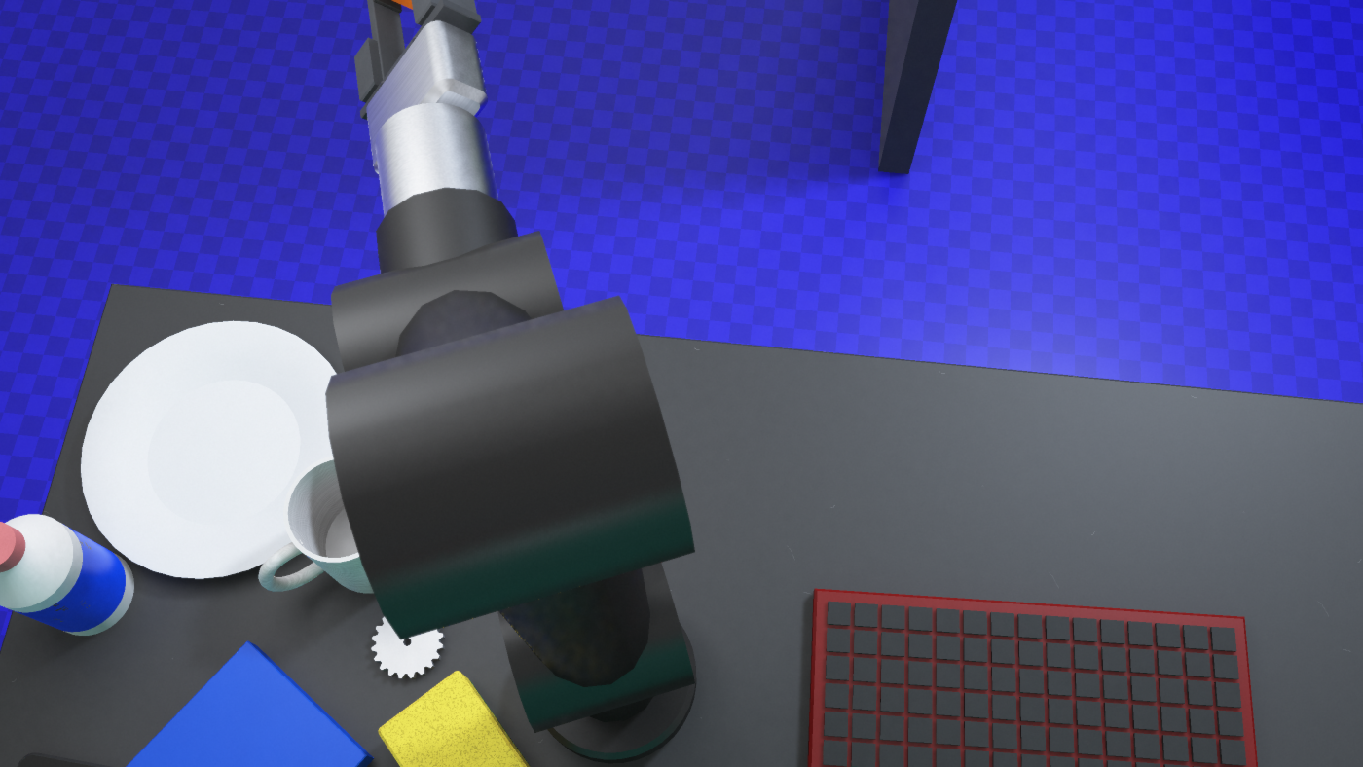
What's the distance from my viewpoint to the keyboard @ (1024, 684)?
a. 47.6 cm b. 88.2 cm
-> b
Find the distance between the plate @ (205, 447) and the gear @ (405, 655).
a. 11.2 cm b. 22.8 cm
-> b
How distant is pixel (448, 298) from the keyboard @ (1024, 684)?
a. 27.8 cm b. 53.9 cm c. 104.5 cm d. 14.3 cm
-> b
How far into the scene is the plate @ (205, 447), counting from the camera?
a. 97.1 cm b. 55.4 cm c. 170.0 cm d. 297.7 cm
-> a
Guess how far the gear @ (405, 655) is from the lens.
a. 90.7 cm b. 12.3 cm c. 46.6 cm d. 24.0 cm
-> a
